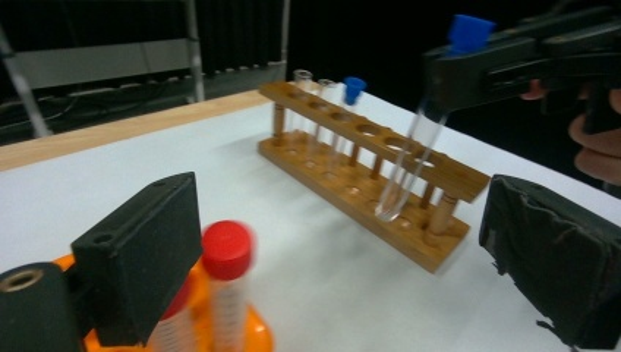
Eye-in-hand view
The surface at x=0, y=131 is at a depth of 1.47 m.
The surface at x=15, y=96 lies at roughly 1.67 m from the camera.
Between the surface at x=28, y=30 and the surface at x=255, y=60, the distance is 1.37 m.
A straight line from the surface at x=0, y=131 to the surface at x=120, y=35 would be 0.73 m long.
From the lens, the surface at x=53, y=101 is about 1.72 m away.
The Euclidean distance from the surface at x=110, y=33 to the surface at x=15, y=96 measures 0.60 m.
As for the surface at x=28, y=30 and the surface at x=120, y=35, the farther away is the surface at x=120, y=35.
